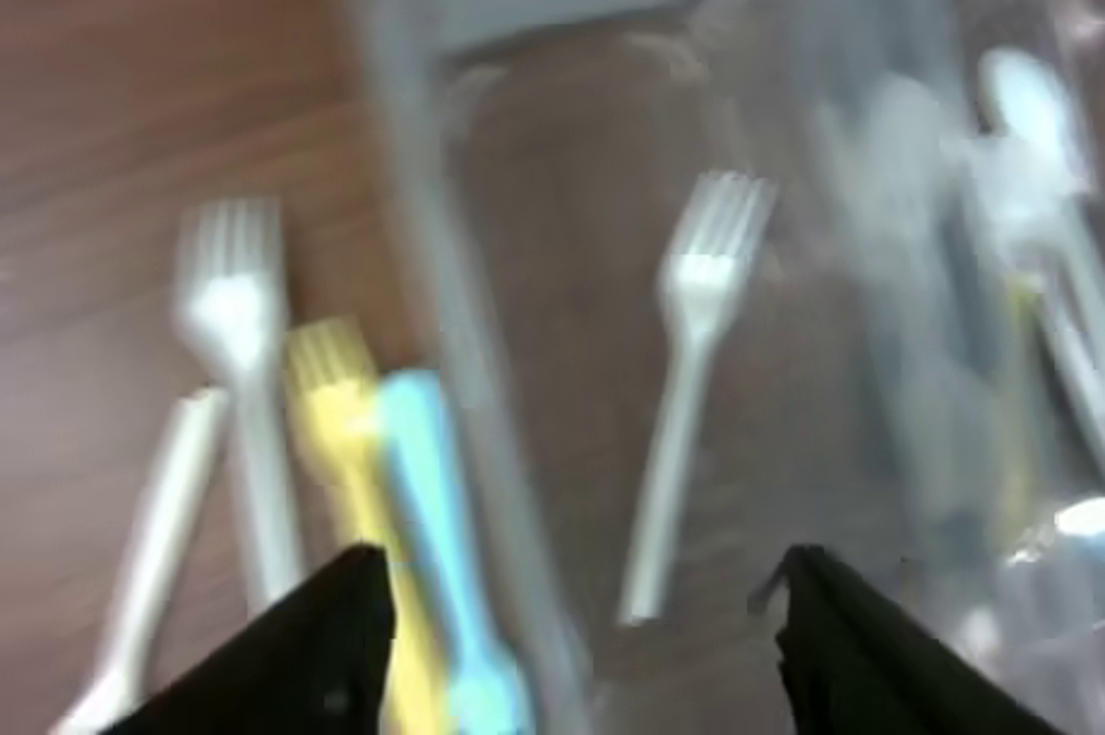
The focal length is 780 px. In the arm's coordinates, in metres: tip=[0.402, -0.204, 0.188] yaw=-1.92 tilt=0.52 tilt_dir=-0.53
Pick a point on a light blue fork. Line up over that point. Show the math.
Light blue fork: pixel (488, 697)
Spot straight below the gripper: (535, 420)
Offset right in the picture ≈ -0.015 m
Offset up in the picture ≈ -0.098 m
Picture right, in the arm's axes = (cos(yaw), sin(yaw)) = (cos(-1.92), sin(-1.92)) = (-0.342, -0.940)
Picture up, in the arm's axes = (-sin(yaw), cos(yaw)) = (0.940, -0.342)
Move = offset right · picture right + offset up · picture up = -0.015 · (-0.342, -0.940) + (-0.098) · (0.940, -0.342) = (-0.087, 0.048) m
Target = tip + move = (0.402, -0.204) + (-0.087, 0.048) = (0.315, -0.156) m
Length of the move = √((-0.087)² + 0.048²) = 0.099 m
Lined up before the move (within 0.02 m)? 0.099 ≥ 0.02, so no
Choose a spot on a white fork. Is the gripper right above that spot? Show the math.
White fork: pixel (707, 263)
Spot straight below the gripper: (535, 420)
Offset right in the picture ≈ 0.065 m
Offset up in the picture ≈ 0.061 m
Picture right, in the arm's axes = (cos(yaw), sin(yaw)) = (cos(-1.92), sin(-1.92)) = (-0.342, -0.940)
Picture up, in the arm's axes = (-sin(yaw), cos(yaw)) = (0.940, -0.342)
Move = offset right · picture right + offset up · picture up = 0.065 · (-0.342, -0.940) + 0.061 · (0.940, -0.342) = (0.035, -0.082) m
Target = tip + move = (0.402, -0.204) + (0.035, -0.082) = (0.437, -0.286) m
Length of the move = √(0.035² + (-0.082)²) = 0.089 m
Lined up (within 0.02 m)? 0.089 ≥ 0.02, so no
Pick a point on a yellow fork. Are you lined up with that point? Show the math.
Yellow fork: pixel (335, 385)
Spot straight below the gripper: (535, 420)
Offset right in the picture ≈ -0.073 m
Offset up in the picture ≈ 0.013 m
Picture right, in the arm's axes = (cos(yaw), sin(yaw)) = (cos(-1.92), sin(-1.92)) = (-0.342, -0.940)
Picture up, in the arm's axes = (-sin(yaw), cos(yaw)) = (0.940, -0.342)
Move = offset right · picture right + offset up · picture up = -0.073 · (-0.342, -0.940) + 0.013 · (0.940, -0.342) = (0.037, 0.064) m
Target = tip + move = (0.402, -0.204) + (0.037, 0.064) = (0.439, -0.140) m
Length of the move = √(0.037² + 0.064²) = 0.074 m
Lined up (within 0.02 m)? 0.074 ≥ 0.02, so no
